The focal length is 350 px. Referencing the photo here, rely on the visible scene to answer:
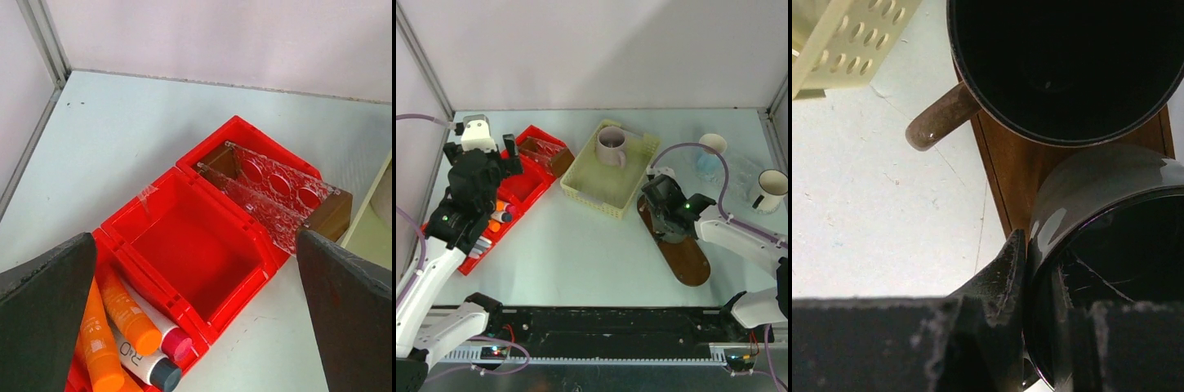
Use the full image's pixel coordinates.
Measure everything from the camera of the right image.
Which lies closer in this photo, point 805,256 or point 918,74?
point 918,74

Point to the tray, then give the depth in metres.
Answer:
(1015,175), 0.188 metres

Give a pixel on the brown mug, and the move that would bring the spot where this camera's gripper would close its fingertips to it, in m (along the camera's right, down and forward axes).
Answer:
[1074,65], offset (0.020, -0.081, 0.018)

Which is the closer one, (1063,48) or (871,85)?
(1063,48)

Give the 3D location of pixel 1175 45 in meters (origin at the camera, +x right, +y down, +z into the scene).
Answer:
(0.052, -0.042, 0.091)

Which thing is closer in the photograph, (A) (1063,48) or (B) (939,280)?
(A) (1063,48)

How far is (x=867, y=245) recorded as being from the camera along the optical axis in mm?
237

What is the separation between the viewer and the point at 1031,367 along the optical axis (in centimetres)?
11.4

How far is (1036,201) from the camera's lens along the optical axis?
179 mm

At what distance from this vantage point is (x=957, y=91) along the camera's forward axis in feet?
0.36

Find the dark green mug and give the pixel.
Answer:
(1180, 237)

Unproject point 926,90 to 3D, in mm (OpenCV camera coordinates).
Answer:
(-34, -60, 208)

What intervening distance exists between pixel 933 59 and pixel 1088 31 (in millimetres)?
88

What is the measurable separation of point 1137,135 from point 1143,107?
0.287ft

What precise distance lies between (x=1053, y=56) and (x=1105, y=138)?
0.293 feet

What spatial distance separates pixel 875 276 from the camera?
24.3cm

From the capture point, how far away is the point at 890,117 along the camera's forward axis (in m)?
0.21

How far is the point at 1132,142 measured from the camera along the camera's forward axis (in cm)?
17.7

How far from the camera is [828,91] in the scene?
21.4cm
